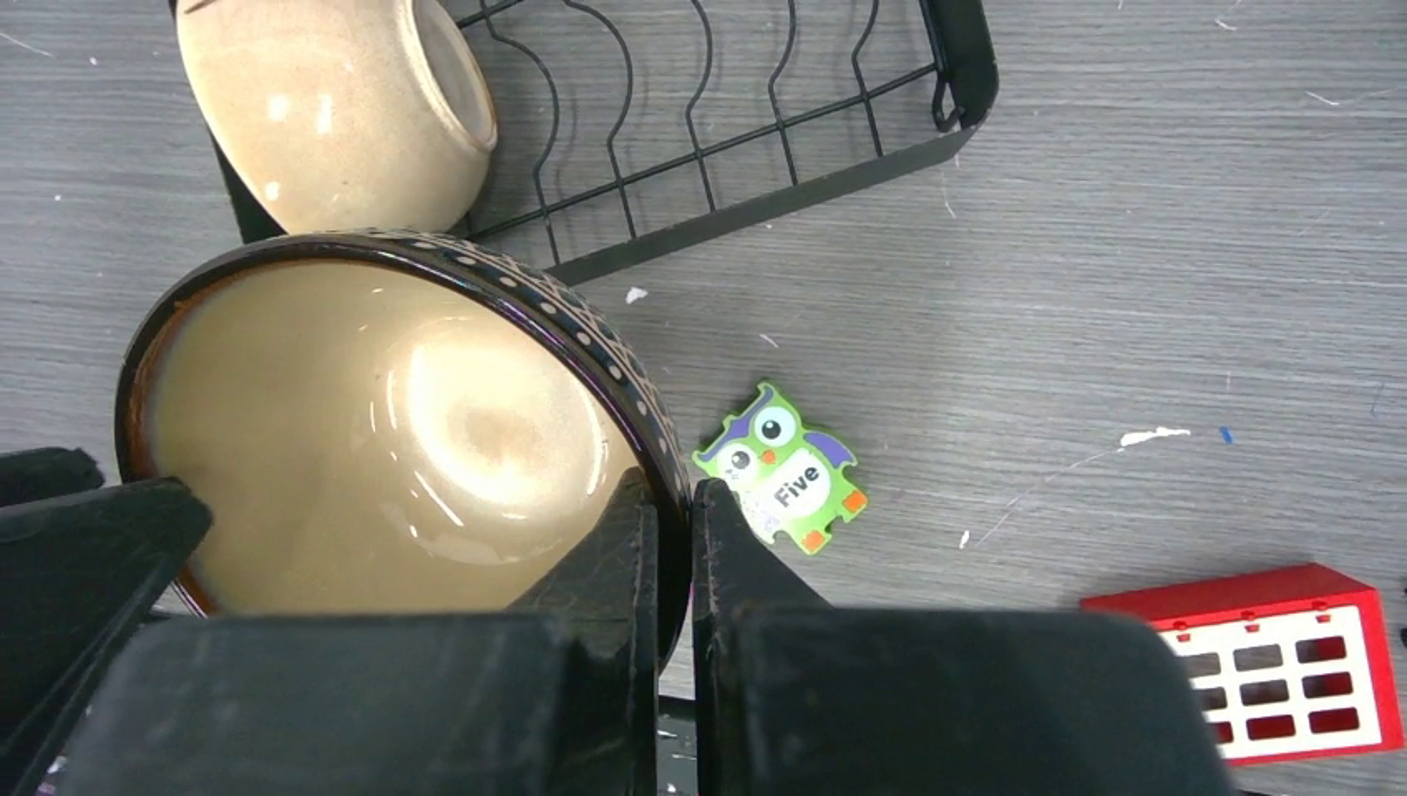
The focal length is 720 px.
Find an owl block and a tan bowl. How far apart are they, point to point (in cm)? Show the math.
Owl block: at (778, 460), depth ≈ 31.1 cm
Tan bowl: at (339, 87), depth ≈ 22.7 cm
Offset across the image ≈ 19.5 cm
Depth offset = 31.1 - 22.7 = 8.4 cm
Total distance = √(offset across the image² + depth offset²) = √(19.5² + 8.4²) = 21.2 cm
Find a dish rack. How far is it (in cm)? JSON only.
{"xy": [842, 90], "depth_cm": 30.0}
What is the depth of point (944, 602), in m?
0.324
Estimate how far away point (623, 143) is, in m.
0.318
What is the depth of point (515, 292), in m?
0.112
